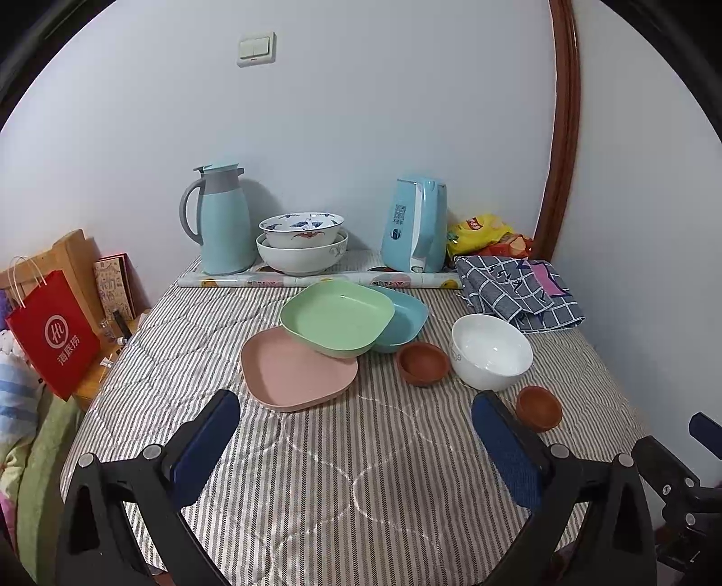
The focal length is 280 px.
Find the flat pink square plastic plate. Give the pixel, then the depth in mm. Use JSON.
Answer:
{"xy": [299, 370], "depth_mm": 358}

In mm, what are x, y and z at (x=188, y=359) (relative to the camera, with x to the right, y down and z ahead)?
(-256, 70, 363)

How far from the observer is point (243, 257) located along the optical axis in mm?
571

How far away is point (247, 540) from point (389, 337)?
1.097 ft

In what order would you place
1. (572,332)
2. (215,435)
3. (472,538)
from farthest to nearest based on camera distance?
(572,332) > (472,538) > (215,435)

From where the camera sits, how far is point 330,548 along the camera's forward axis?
183mm

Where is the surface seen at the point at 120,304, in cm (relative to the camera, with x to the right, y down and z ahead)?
(-75.7, -2.8, 64.8)

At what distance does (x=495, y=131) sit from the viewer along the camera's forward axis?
0.533m

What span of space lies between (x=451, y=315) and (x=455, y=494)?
31.9 cm

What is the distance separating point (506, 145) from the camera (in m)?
0.553

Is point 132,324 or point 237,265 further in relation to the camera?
point 132,324

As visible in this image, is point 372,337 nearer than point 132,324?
Yes

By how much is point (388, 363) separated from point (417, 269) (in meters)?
0.247

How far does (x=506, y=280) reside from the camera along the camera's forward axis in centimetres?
50.3

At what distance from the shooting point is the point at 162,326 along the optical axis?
1.374 feet

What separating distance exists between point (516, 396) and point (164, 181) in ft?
2.921

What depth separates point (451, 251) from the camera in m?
0.603

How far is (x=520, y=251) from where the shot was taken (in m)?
0.529

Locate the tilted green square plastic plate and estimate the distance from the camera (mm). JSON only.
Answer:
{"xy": [337, 317], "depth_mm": 405}
